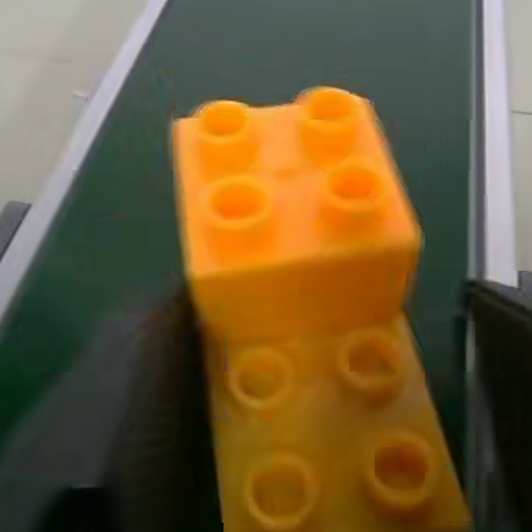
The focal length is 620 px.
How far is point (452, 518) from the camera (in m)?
0.079
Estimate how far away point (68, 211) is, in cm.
12.2
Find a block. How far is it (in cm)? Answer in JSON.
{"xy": [306, 325], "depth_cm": 9.3}
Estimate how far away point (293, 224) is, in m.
0.088
